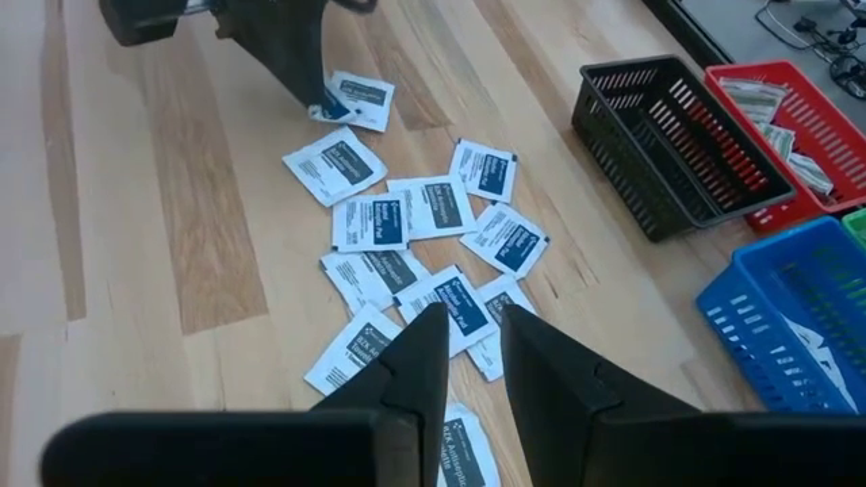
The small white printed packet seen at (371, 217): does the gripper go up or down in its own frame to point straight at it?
down
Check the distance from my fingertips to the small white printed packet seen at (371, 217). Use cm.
20.0 cm
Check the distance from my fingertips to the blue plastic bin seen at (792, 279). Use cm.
35.7 cm
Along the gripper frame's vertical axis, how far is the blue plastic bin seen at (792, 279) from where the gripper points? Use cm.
down by 9.0 cm
